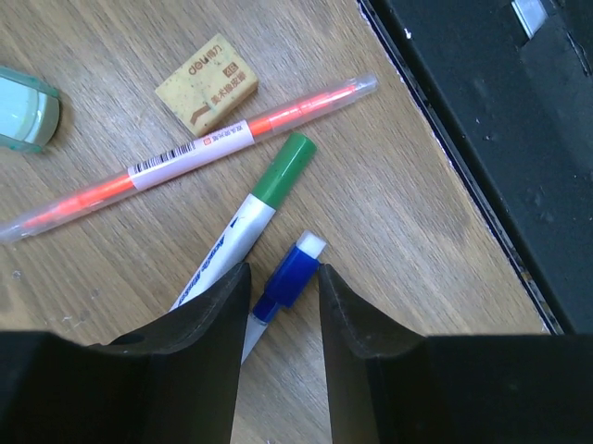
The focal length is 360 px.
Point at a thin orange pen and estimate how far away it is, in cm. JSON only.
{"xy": [199, 148], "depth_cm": 13.7}
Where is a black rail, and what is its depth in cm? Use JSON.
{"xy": [491, 139], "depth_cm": 16.0}
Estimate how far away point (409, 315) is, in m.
0.164
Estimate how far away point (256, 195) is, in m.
0.143
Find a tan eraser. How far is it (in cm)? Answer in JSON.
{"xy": [206, 85], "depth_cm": 13.2}
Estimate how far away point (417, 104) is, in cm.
15.5
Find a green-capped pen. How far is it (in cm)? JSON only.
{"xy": [269, 190], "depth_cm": 14.2}
